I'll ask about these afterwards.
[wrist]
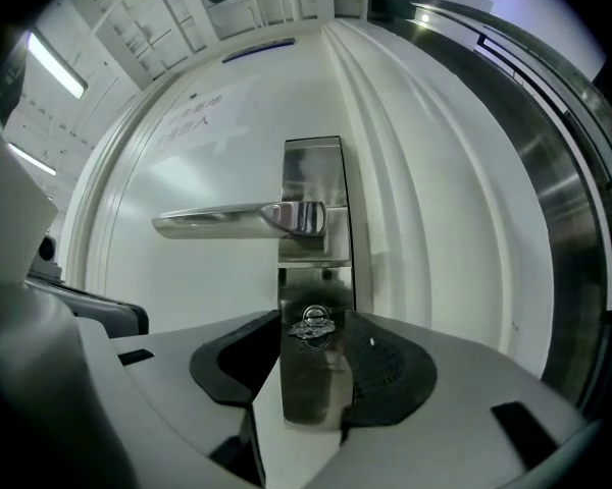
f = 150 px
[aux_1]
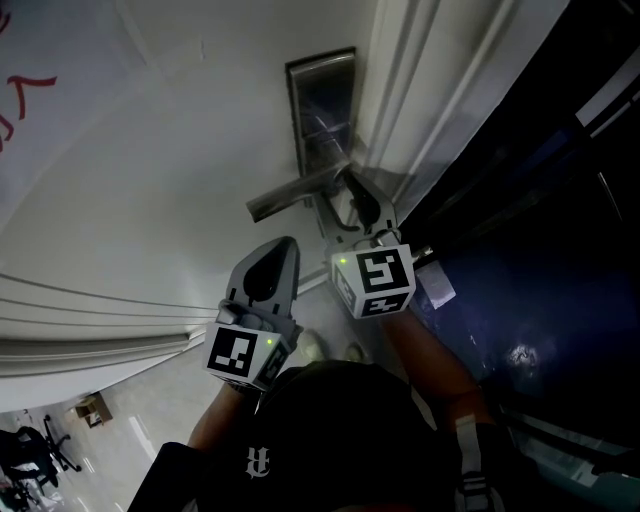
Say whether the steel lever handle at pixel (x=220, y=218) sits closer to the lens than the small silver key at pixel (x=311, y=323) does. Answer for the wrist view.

yep

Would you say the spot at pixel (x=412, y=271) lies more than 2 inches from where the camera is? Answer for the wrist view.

yep

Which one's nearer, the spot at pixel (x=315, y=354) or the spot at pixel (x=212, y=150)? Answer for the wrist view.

the spot at pixel (x=315, y=354)

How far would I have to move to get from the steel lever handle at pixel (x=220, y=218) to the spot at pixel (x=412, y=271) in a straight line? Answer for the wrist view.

5.0 inches

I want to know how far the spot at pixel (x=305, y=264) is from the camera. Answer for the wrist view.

5.0 inches

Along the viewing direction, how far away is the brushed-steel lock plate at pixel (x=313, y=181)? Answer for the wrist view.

5.7 inches

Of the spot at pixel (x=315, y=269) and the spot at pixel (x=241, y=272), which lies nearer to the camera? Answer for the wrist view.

the spot at pixel (x=315, y=269)

